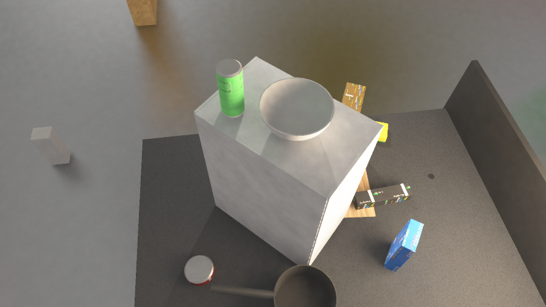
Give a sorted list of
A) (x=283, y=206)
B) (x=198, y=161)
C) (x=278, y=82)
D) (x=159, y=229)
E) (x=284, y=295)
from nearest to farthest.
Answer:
(x=278, y=82)
(x=283, y=206)
(x=284, y=295)
(x=159, y=229)
(x=198, y=161)

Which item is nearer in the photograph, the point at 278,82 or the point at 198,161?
the point at 278,82

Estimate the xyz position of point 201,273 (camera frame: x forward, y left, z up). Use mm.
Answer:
(1108, 206, -345)

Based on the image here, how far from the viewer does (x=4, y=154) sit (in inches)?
94.24

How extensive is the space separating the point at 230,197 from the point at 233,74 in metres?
0.459

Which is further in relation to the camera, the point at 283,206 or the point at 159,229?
the point at 159,229

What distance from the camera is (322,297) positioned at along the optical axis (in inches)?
43.60

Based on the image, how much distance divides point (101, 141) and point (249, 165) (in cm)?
190.2

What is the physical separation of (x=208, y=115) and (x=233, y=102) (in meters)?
0.083

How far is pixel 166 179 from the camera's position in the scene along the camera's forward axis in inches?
51.74

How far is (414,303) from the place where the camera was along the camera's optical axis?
1.107 metres

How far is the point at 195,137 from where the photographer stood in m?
1.414

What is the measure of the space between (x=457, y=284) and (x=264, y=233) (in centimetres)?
59.3

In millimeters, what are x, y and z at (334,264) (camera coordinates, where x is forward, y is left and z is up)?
(1165, -185, -337)

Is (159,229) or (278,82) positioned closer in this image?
(278,82)

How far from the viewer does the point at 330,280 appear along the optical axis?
1.046m

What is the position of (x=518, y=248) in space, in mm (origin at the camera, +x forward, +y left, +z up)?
(1198, -764, -297)

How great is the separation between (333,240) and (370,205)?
172mm

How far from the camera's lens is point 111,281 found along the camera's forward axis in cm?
198.1

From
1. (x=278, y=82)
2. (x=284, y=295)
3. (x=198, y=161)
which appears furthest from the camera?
(x=198, y=161)

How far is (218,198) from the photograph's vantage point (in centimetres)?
119.7

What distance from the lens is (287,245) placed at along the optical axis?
109.4 cm

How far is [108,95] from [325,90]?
2.246m
